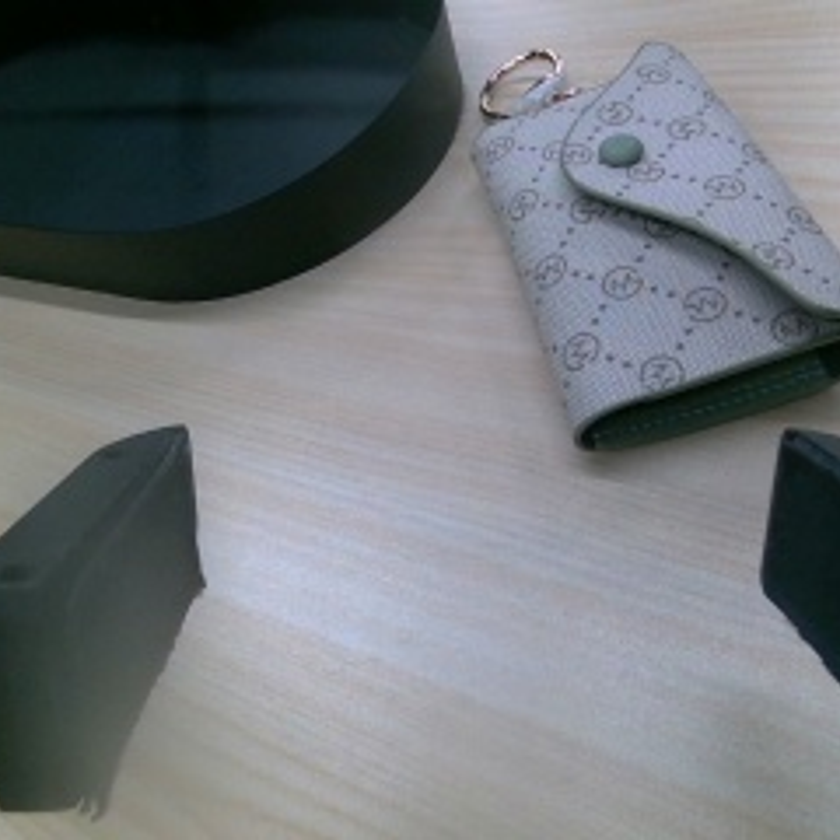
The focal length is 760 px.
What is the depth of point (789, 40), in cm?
22.7
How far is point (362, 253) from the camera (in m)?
0.226
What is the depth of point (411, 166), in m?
0.227
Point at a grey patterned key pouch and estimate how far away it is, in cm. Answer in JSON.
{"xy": [708, 316], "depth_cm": 15.6}
